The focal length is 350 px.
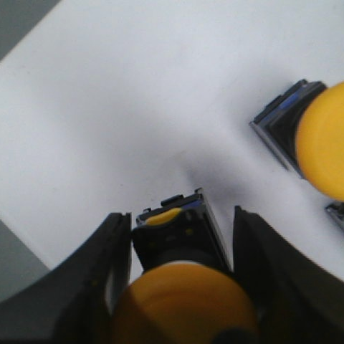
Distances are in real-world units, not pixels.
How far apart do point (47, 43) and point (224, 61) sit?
0.285 feet

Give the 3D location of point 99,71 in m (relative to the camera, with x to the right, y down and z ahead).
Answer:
(-0.036, -0.050, 0.173)

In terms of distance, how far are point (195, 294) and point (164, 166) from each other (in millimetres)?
96

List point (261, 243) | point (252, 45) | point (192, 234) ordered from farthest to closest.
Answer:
point (252, 45) → point (192, 234) → point (261, 243)

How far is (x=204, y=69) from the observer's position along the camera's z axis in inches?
6.70

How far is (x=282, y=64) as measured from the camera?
0.553ft

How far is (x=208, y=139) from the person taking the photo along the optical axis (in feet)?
0.580

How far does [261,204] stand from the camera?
0.182 metres

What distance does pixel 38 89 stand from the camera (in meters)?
0.176

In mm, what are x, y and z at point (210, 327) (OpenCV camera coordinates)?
(10, 38, 88)

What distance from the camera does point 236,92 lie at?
172 millimetres

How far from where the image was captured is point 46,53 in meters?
0.172

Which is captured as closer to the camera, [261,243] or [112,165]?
[261,243]

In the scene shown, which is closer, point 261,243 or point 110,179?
point 261,243

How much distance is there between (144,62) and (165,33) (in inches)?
0.66

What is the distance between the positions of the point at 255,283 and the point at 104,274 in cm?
4.4

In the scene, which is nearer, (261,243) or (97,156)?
(261,243)

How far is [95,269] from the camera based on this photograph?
0.085m

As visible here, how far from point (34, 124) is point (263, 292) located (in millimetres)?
138

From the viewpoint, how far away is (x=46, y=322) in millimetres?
62

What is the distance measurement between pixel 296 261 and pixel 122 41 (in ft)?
0.427

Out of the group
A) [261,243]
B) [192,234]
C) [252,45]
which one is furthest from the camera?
[252,45]

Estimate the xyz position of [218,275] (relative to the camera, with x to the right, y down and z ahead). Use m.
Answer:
(0.012, 0.028, 0.096)
